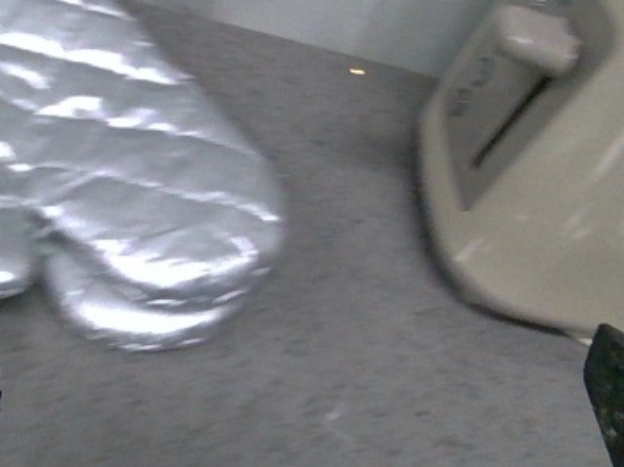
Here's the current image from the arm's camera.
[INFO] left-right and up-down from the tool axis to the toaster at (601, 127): 13.0 cm to the right, 3.0 cm down
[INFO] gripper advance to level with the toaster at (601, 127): 16.1 cm
